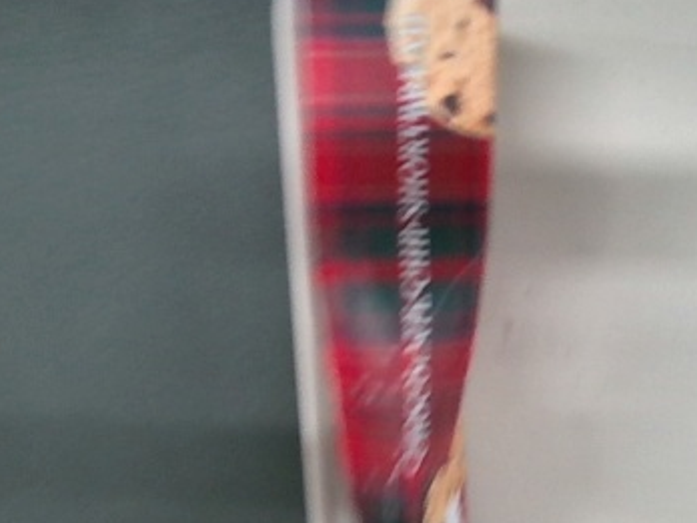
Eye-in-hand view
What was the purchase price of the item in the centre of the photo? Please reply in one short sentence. The price cannot be determined from this photo.
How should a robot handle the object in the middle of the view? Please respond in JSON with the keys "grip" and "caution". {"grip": "Close gently on the two opposite sides of the package.", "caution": "Use light force, as the packaging could be crushed and any contents may be fragile."}
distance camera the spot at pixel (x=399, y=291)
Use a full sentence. Seen from the camera, the spot at pixel (x=399, y=291) lies at a depth of 16.7 cm.
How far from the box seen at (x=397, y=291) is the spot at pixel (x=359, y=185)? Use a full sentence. The estimated distance from the box seen at (x=397, y=291) to the spot at pixel (x=359, y=185) is 2.4 cm.
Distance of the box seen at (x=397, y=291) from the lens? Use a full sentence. The box seen at (x=397, y=291) is at a depth of 16.7 cm.
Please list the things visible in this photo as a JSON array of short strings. ["red and green tartan package with white lettering and cookie pictures", "dark grey surface", "pale grey surface"]
